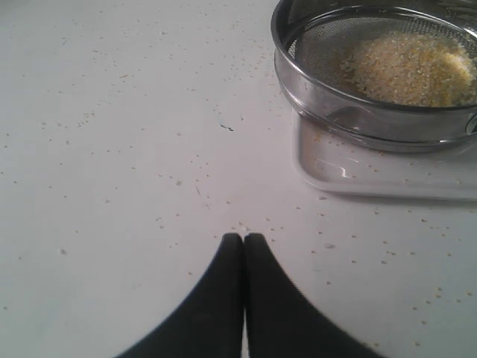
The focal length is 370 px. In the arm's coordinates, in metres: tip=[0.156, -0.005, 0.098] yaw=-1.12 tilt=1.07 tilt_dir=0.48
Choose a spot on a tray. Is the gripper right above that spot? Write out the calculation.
Tray: at (373, 175)
Going straight down, the gripper lands at: (249, 352)
Offset right in the picture: about 0.094 m
Offset up in the picture: about 0.118 m
Picture right, in the arm's axes = (cos(yaw), sin(yaw)) = (cos(-1.12), sin(-1.12)) = (0.436, -0.900)
Picture up, in the arm's axes = (-sin(yaw), cos(yaw)) = (0.900, 0.436)
Move = offset right * picture right + offset up * picture up = 0.094 * (0.436, -0.900) + 0.118 * (0.900, 0.436) = (0.147, -0.033) m
Goal = tip + move = (0.156, -0.005) + (0.147, -0.033) = (0.303, -0.038) m
Length of the move = sqrt(0.147^2 + (-0.033)^2) = 0.151 m
Lined up (within 0.02 m)? 0.151 >= 0.02, so no
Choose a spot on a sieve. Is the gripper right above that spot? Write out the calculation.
Sieve: at (358, 112)
Going straight down, the gripper lands at: (249, 352)
Offset right in the picture: about 0.077 m
Offset up in the picture: about 0.137 m
Picture right, in the arm's axes = (cos(yaw), sin(yaw)) = (cos(-1.12), sin(-1.12)) = (0.436, -0.900)
Picture up, in the arm's axes = (-sin(yaw), cos(yaw)) = (0.900, 0.436)
Move = offset right * picture right + offset up * picture up = 0.077 * (0.436, -0.900) + 0.137 * (0.900, 0.436) = (0.157, -0.010) m
Goal = tip + move = (0.156, -0.005) + (0.157, -0.010) = (0.313, -0.015) m
Length of the move = sqrt(0.157^2 + (-0.010)^2) = 0.157 m
Lined up (within 0.02 m)? 0.157 >= 0.02, so no
